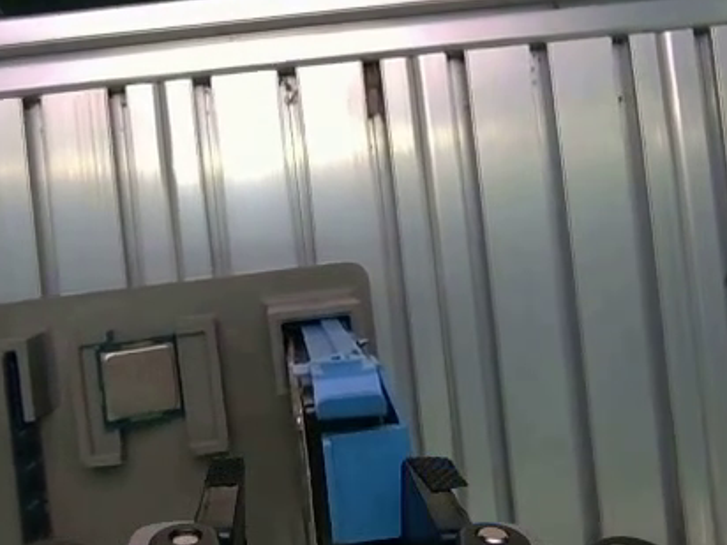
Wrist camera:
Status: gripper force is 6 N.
camera to the small square processor chip at x=142, y=380 distance pls
Give it in inches. Just the number. 11.9
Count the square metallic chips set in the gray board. One
What distance separates the spot at x=134, y=156 from the camera? Give it in inches. Just the number. 12.4
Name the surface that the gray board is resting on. A ribbed metal surface
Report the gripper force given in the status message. The gripper force is 6 N.
What's the distance from my viewpoint to the ribbed metal table at x=569, y=231? Give it in inches. Just the number. 13.6
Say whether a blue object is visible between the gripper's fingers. Yes, a blue object is visible between the gripper's fingers.
